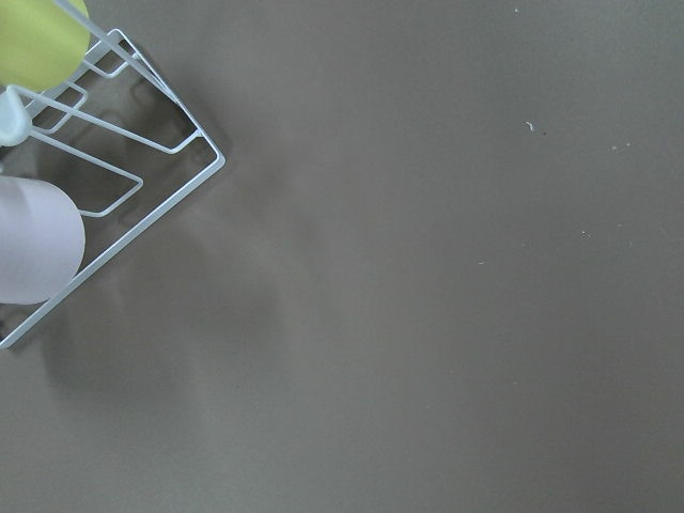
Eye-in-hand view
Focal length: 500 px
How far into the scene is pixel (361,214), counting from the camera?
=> About 37 cm
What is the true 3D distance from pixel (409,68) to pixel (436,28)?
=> About 4 cm
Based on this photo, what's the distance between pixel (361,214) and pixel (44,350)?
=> About 27 cm
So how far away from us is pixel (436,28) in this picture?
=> About 37 cm
